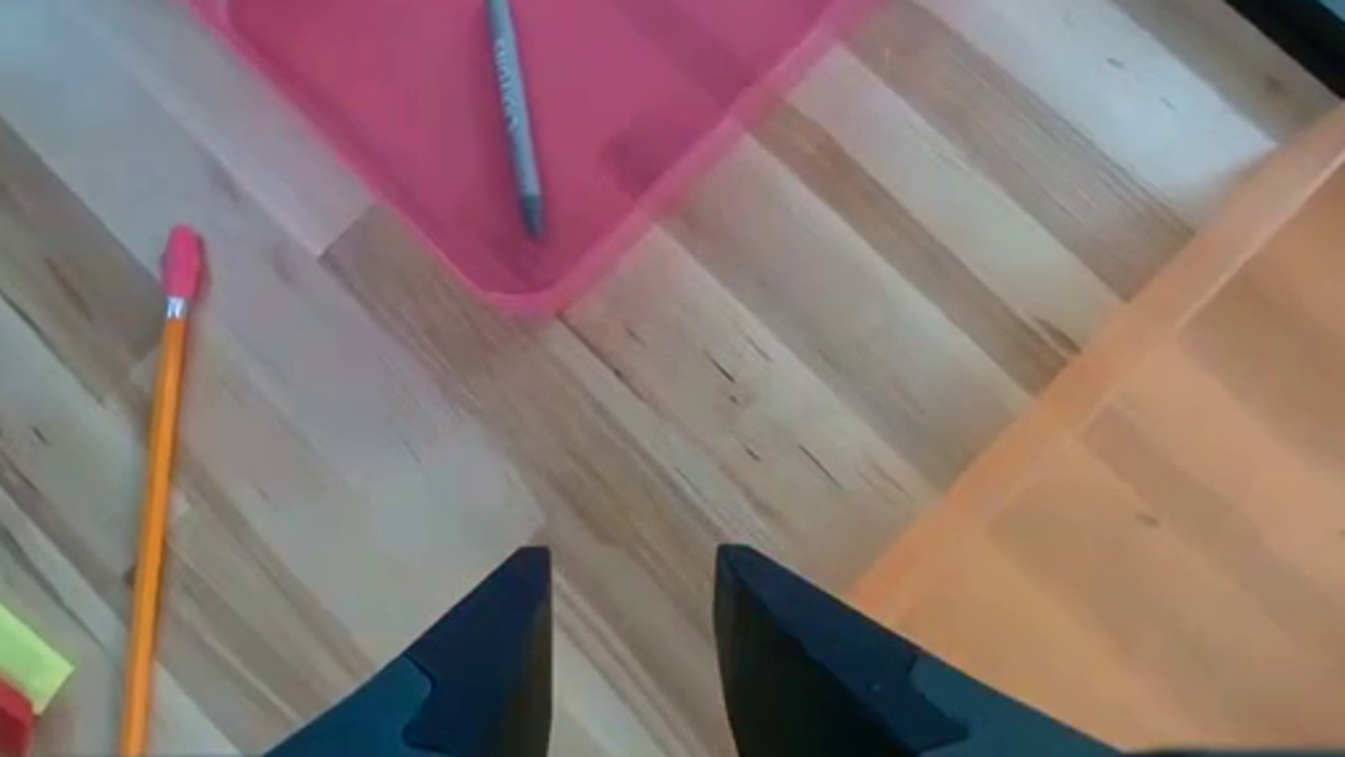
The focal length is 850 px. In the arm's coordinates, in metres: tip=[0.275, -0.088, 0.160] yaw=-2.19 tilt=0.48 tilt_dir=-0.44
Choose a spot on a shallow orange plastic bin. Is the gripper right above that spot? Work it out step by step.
Shallow orange plastic bin: at (1178, 461)
Going straight down, the gripper lands at: (648, 551)
Error right in the picture ~ 0.171 m
Error up in the picture ~ 0.029 m
Picture right, in the arm's axes = (cos(yaw), sin(yaw)) = (cos(-2.19), sin(-2.19)) = (-0.580, -0.814)
Picture up, in the arm's axes = (-sin(yaw), cos(yaw)) = (0.814, -0.580)
Move = error right * picture right + error up * picture up = 0.171 * (-0.580, -0.814) + 0.029 * (0.814, -0.580) = (-0.076, -0.156) m
New position = tip + move = (0.275, -0.088) + (-0.076, -0.156) = (0.199, -0.244) m
Length of the move = sqrt((-0.076)**2 + (-0.156)**2) = 0.174 m
Lined up (within 0.02 m)? 0.174 >= 0.02, so no
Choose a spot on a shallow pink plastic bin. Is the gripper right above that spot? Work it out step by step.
Shallow pink plastic bin: at (492, 143)
Going straight down, the gripper lands at: (648, 551)
Error right in the picture ~ -0.051 m
Error up in the picture ~ 0.138 m
Picture right, in the arm's axes = (cos(yaw), sin(yaw)) = (cos(-2.19), sin(-2.19)) = (-0.580, -0.814)
Picture up, in the arm's axes = (-sin(yaw), cos(yaw)) = (0.814, -0.580)
Move = error right * picture right + error up * picture up = -0.051 * (-0.580, -0.814) + 0.138 * (0.814, -0.580) = (0.142, -0.039) m
New position = tip + move = (0.275, -0.088) + (0.142, -0.039) = (0.417, -0.127) m
Length of the move = sqrt(0.142**2 + (-0.039)**2) = 0.147 m
Lined up (within 0.02 m)? 0.147 >= 0.02, so no
